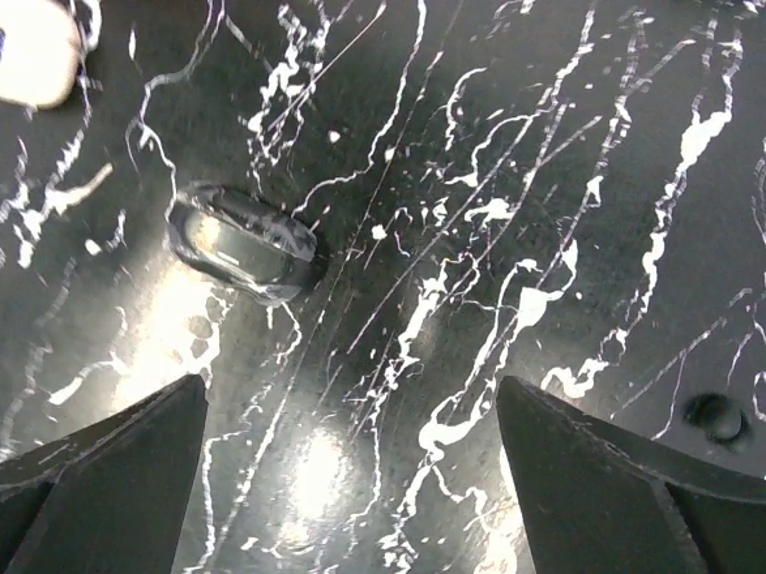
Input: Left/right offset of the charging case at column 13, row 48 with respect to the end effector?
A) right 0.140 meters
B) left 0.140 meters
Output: B)
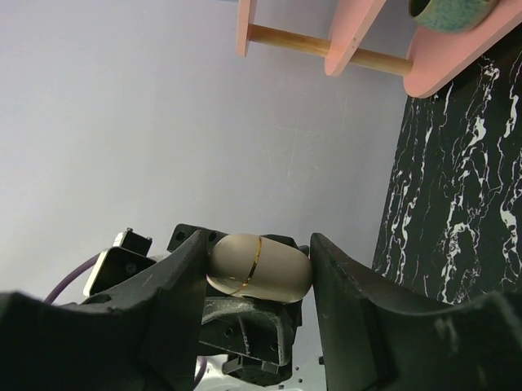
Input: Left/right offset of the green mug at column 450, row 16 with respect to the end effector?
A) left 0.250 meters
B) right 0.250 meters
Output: B)
